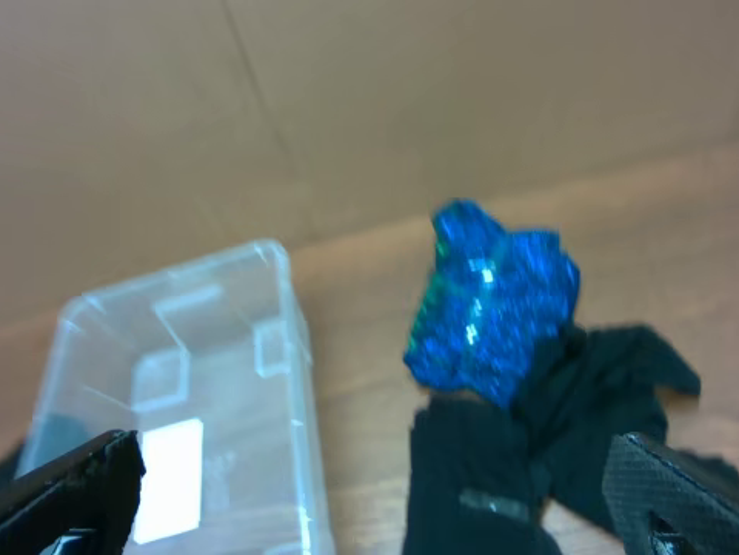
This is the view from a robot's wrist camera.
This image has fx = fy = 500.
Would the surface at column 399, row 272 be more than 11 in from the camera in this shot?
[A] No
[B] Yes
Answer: B
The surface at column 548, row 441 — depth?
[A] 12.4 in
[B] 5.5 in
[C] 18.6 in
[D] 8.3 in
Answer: C
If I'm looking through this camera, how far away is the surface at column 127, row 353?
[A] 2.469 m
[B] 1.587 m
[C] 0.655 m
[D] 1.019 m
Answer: C
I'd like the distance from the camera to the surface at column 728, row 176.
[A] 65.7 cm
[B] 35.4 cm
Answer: A
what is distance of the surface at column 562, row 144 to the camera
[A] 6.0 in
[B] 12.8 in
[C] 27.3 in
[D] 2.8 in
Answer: C
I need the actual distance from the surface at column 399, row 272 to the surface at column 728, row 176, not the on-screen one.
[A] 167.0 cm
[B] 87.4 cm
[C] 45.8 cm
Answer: C
